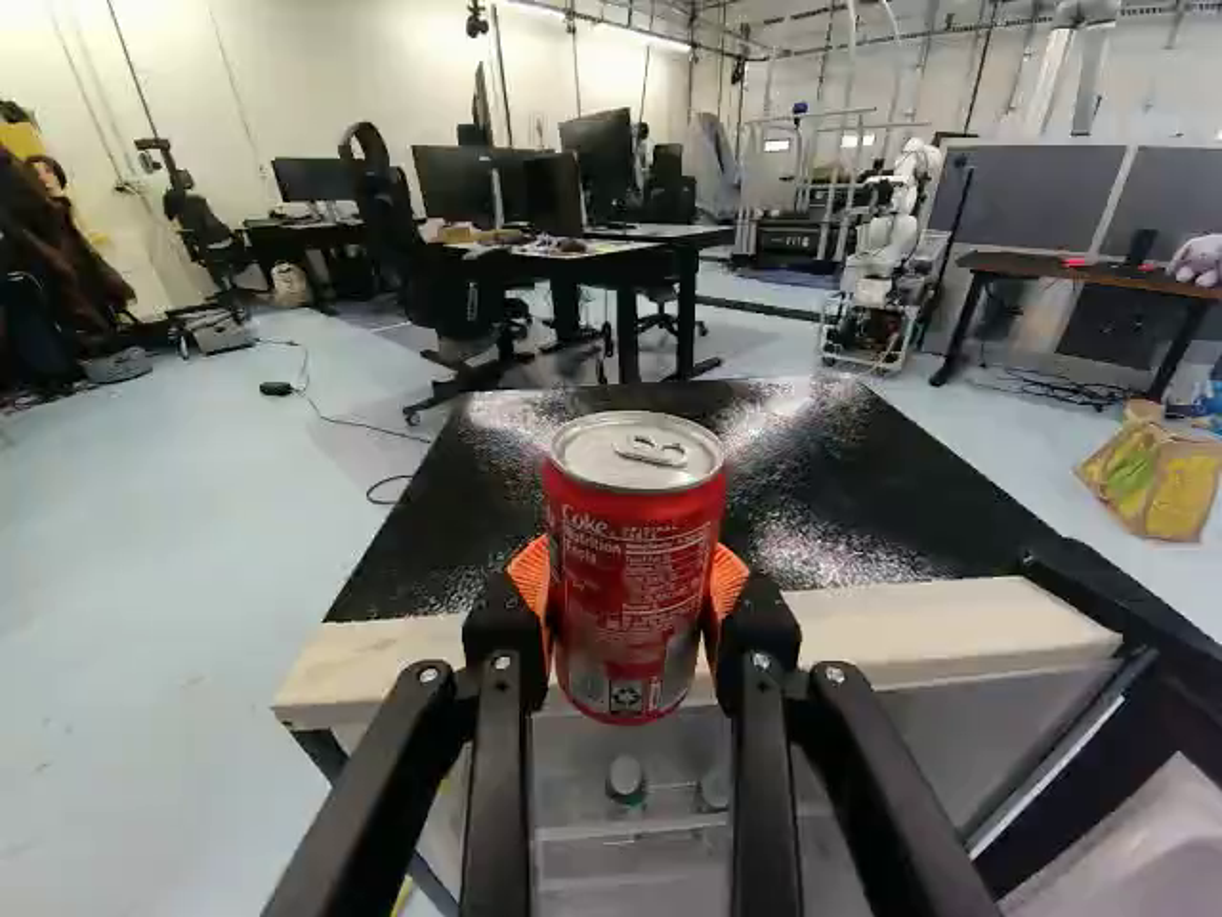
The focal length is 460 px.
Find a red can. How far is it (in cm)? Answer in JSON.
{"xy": [634, 478], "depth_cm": 13.4}
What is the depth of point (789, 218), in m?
5.266
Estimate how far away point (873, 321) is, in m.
2.640
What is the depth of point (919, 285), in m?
2.564
